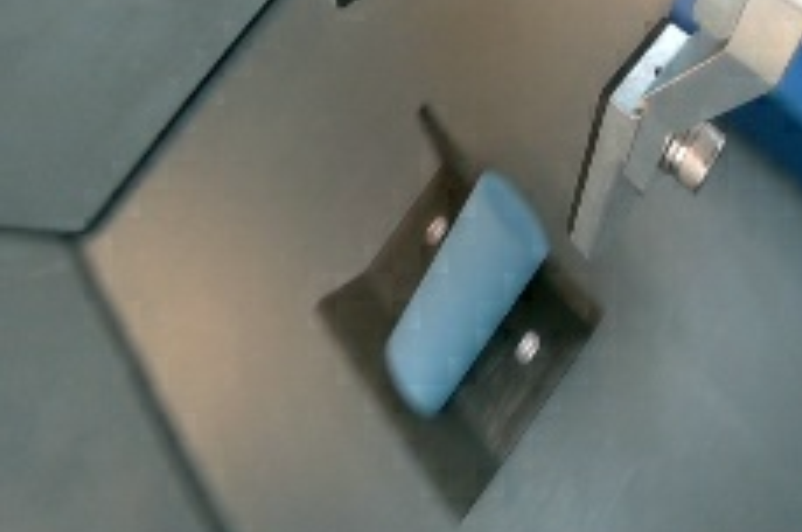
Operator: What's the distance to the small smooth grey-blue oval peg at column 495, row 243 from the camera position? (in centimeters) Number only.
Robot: 25.3
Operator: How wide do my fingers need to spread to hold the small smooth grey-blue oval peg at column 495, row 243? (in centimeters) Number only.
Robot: 4.4
